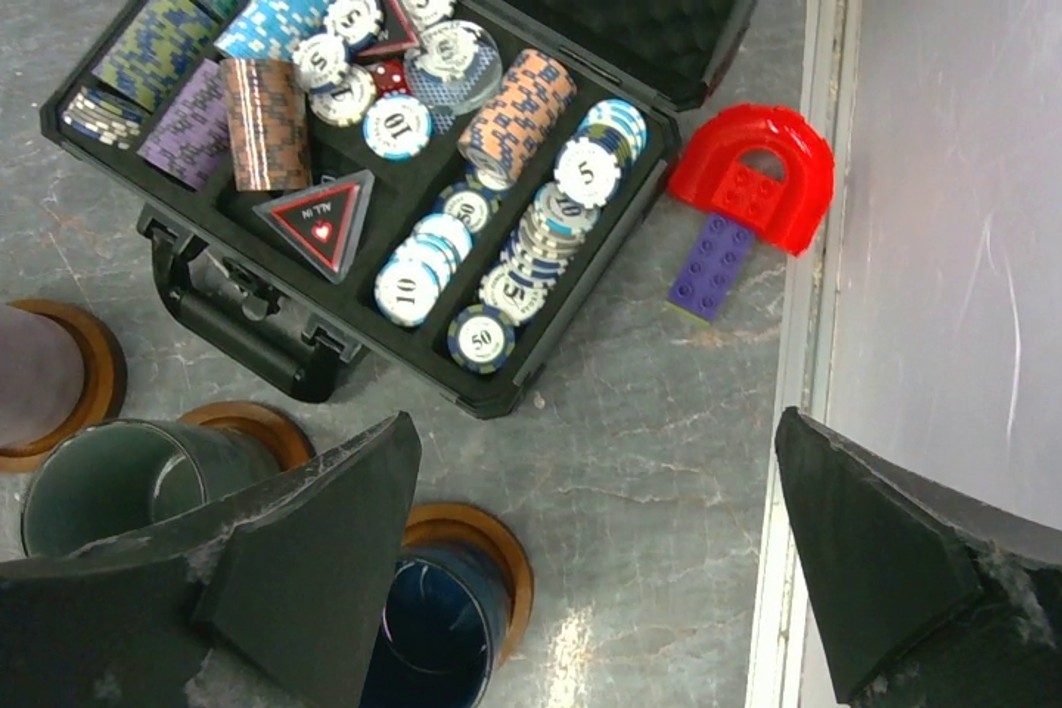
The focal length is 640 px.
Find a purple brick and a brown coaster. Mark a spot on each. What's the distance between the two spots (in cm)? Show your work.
Purple brick: pixel (724, 239), depth ≈ 40.1 cm
Brown coaster: pixel (103, 390), depth ≈ 39.5 cm
Gap in the image plane ≈ 40.0 cm
Depth gap = 40.1 − 39.5 = 0.6 cm
Straight-line distance = √(gap in the image plane² + depth gap²) = √(40.0² + 0.6²) = 40.0 cm
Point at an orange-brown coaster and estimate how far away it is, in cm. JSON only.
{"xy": [244, 416], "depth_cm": 39.5}
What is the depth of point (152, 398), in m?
0.406
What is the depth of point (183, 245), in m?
0.368
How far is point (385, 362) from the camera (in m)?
0.409
